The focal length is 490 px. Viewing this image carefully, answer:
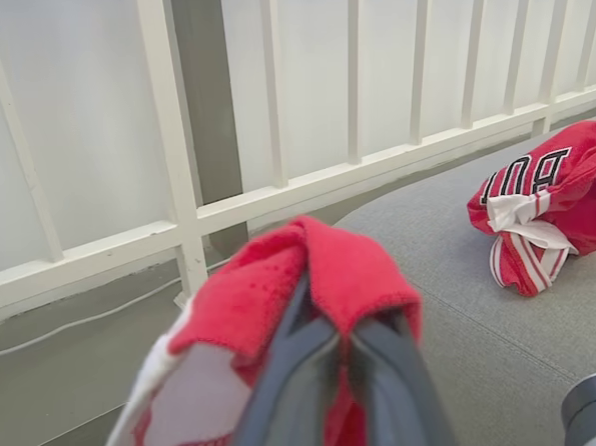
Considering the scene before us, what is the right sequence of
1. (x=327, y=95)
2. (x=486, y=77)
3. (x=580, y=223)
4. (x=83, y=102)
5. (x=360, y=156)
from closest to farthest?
(x=580, y=223) → (x=83, y=102) → (x=360, y=156) → (x=327, y=95) → (x=486, y=77)

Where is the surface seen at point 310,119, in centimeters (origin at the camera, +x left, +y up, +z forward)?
(-3.2, 25.9, 122.3)

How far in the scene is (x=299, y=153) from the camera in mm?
1238

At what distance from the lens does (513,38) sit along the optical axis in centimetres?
128.9

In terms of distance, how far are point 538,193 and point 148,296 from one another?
75.8 cm

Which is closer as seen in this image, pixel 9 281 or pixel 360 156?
pixel 9 281

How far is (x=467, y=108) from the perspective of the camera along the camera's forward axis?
124.7 cm

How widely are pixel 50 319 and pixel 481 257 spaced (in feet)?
2.56

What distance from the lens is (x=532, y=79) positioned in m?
1.46

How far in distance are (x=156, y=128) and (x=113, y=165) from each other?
28.2 centimetres

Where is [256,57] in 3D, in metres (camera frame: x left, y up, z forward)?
(0.084, 0.351, 1.043)

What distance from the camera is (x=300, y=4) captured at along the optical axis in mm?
1085

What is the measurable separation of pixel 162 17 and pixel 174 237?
34.5 cm

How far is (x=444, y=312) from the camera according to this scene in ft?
1.69

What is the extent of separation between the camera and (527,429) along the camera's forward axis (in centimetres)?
43.8

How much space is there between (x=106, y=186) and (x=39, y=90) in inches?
8.50

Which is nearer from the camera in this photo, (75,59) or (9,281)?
(9,281)

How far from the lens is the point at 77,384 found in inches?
30.59

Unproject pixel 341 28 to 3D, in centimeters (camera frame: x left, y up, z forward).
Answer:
(-10.5, 46.5, 116.7)

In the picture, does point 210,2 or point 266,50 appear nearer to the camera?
point 266,50

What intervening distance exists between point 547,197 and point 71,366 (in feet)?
2.48

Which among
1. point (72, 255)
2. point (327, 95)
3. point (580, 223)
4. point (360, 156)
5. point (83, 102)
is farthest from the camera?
point (327, 95)

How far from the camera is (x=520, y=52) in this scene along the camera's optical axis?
1291 mm
